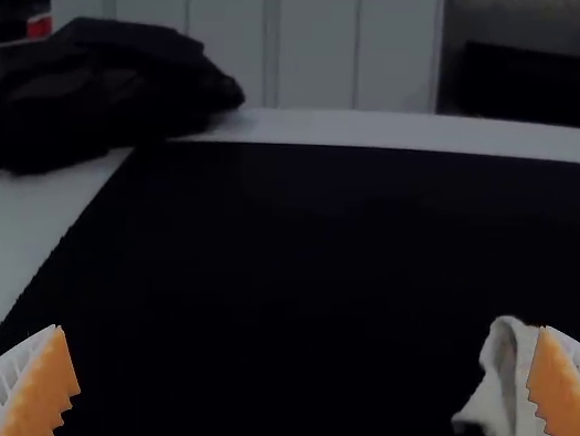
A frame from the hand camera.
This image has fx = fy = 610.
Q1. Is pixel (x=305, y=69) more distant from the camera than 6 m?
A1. nope

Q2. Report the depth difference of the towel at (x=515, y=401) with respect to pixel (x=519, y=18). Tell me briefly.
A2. -3.41 m.

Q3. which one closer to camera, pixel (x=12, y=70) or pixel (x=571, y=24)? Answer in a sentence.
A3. Pixel (x=12, y=70) is nearer.

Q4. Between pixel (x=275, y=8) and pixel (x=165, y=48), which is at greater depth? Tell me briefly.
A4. Looks like pixel (x=275, y=8).

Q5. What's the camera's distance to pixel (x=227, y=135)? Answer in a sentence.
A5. It's about 0.94 m away.

